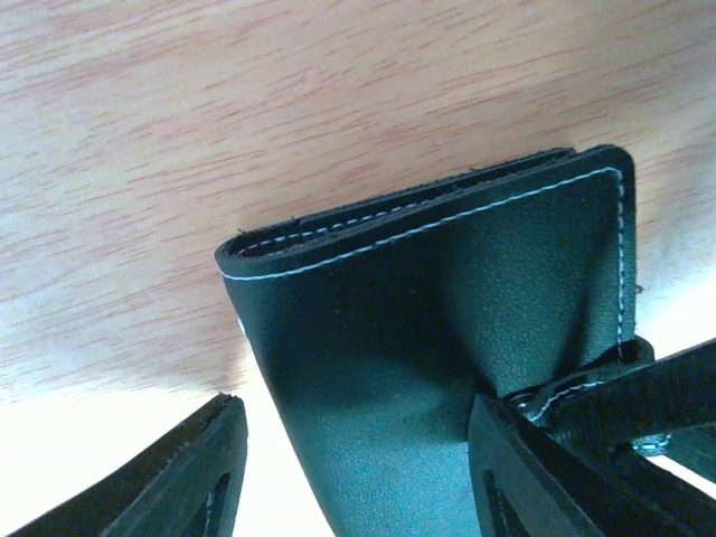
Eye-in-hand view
please estimate depth for the point at <606, 95>
Tell me briefly.
79 millimeters.
For this image, determine the depth of the point at <203, 448>. Answer in a sentence.
I'd say 74 millimeters.
Which has more distance from the camera: the point at <410, 64> or the point at <650, 294>? Answer in a sentence.
The point at <650, 294> lies farther out.
So is the point at <373, 418> further from the camera than 120 millimeters, would you say?
no
